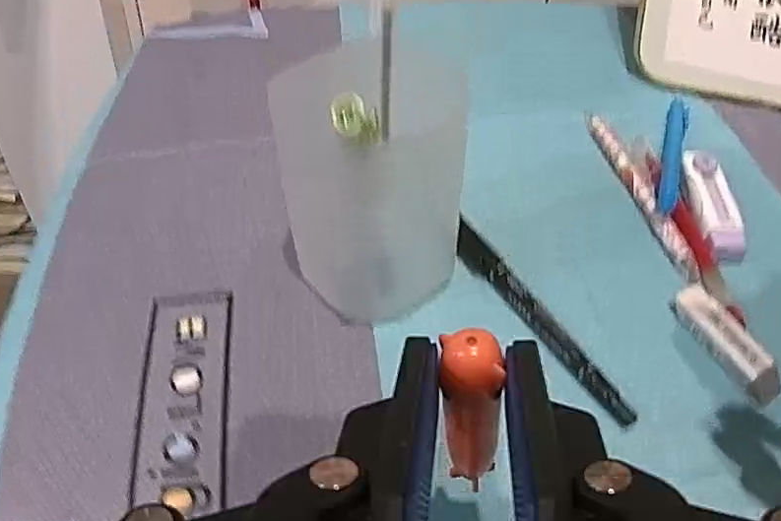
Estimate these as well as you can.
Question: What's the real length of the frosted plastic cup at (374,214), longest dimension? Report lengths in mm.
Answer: 114 mm

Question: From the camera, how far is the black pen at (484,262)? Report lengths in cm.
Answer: 27.6 cm

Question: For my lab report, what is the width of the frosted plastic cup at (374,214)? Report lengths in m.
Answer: 0.070 m

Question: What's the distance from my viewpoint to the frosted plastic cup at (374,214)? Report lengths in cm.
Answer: 21.0 cm

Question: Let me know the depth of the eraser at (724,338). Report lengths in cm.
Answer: 24.5 cm

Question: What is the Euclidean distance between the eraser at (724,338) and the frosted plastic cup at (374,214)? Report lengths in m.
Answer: 0.158 m

